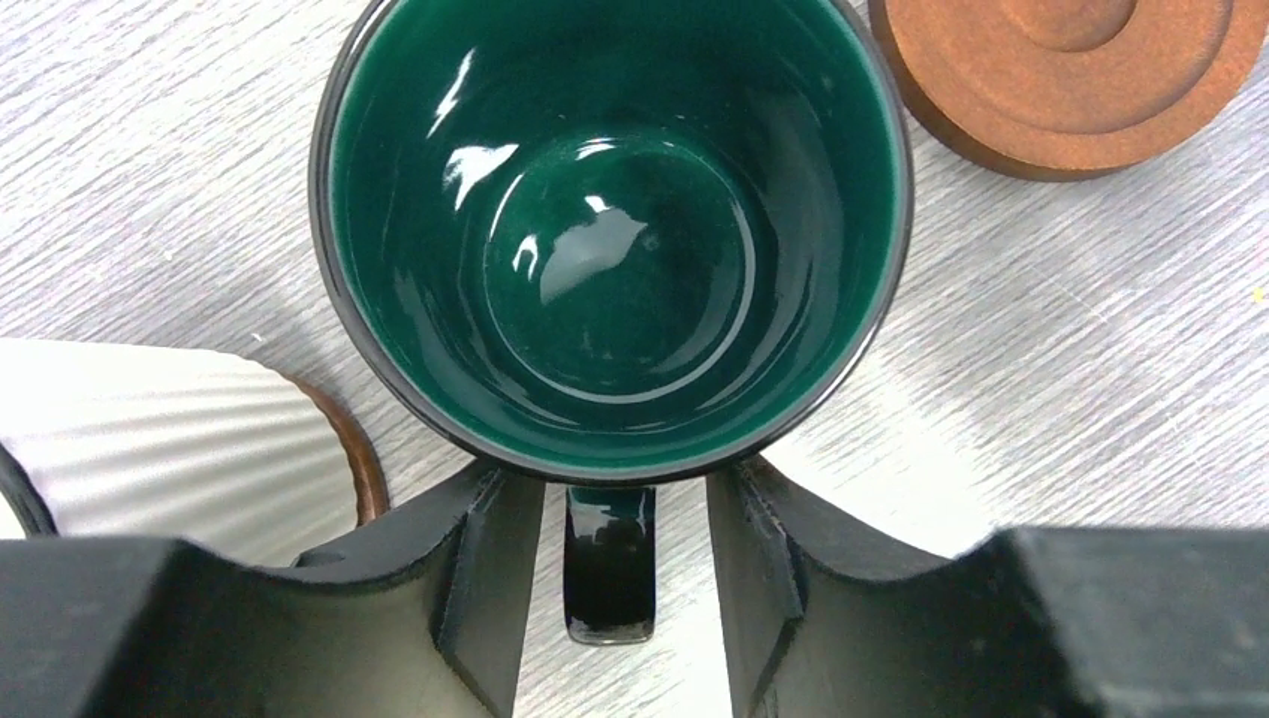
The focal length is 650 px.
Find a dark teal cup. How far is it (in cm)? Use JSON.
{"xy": [609, 180], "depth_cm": 14.0}
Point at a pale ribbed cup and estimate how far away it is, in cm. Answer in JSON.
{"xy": [169, 442], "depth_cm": 10.9}
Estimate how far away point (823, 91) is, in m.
0.109
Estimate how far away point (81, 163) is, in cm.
18.4
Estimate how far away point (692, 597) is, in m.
0.184
